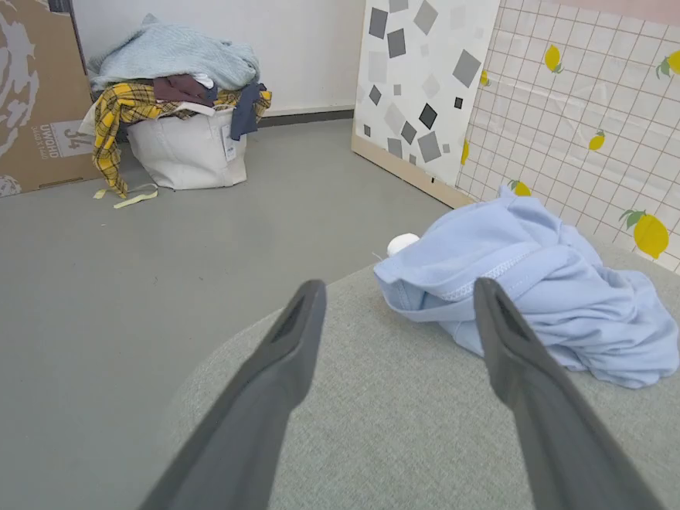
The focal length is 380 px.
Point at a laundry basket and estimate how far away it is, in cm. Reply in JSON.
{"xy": [186, 147], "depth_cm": 112.9}
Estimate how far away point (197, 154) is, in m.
1.154
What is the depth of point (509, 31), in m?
0.980
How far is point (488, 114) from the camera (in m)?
1.103
